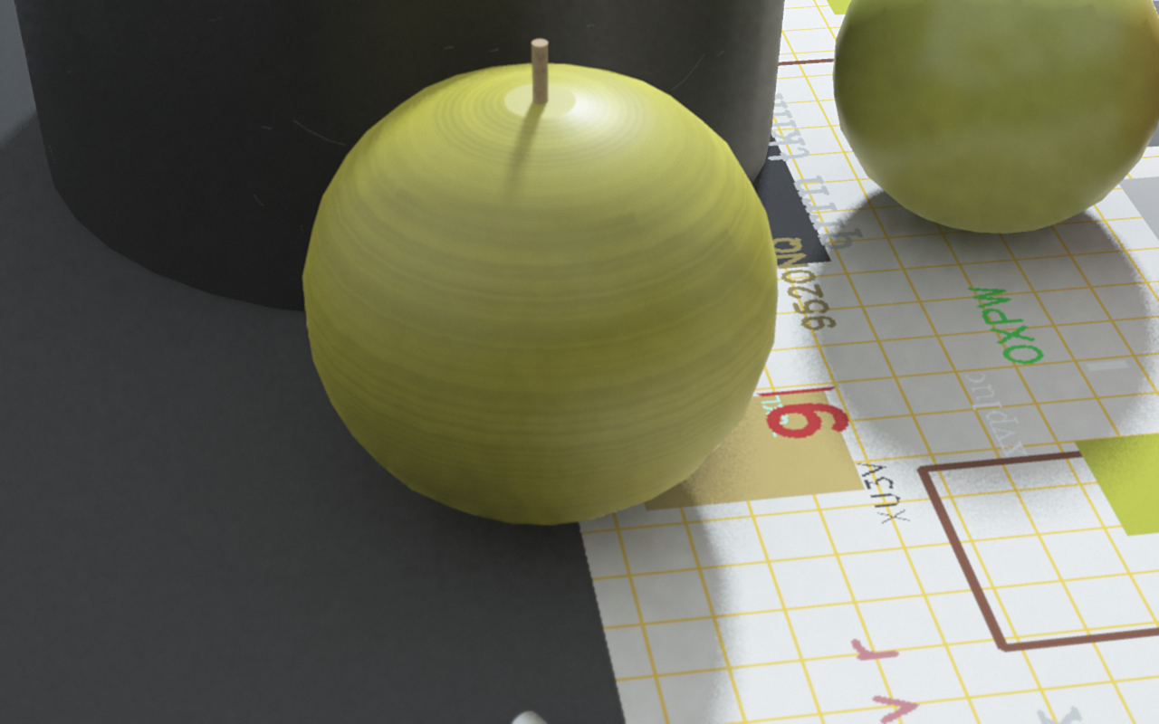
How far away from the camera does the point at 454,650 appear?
0.327 metres

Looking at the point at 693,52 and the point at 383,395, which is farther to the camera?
the point at 693,52

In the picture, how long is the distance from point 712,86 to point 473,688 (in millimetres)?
143

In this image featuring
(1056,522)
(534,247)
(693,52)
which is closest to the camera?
(534,247)

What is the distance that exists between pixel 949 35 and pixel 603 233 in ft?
0.377

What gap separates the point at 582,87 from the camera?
0.327 meters

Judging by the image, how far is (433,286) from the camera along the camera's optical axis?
0.307 meters

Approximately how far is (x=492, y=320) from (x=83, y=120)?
137mm

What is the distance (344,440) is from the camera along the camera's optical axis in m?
0.371

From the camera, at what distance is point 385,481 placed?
36.1 cm

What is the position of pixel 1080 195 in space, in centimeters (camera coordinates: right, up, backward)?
(9.9, 3.3, -40.3)

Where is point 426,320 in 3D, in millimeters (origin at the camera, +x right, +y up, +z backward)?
(-23, 6, -308)

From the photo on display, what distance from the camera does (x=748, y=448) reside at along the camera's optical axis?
36.9 cm

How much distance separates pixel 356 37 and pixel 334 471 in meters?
0.078

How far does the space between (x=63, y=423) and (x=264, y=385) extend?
3.7 cm

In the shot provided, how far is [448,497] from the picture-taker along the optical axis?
12.96 inches

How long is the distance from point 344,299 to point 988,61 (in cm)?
14.2

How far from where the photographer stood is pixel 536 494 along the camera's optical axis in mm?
321

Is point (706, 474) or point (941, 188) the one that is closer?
point (706, 474)

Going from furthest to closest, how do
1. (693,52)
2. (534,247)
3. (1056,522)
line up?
(693,52), (1056,522), (534,247)

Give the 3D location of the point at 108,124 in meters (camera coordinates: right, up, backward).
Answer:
(-0.092, 0.046, -0.398)

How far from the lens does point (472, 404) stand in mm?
310
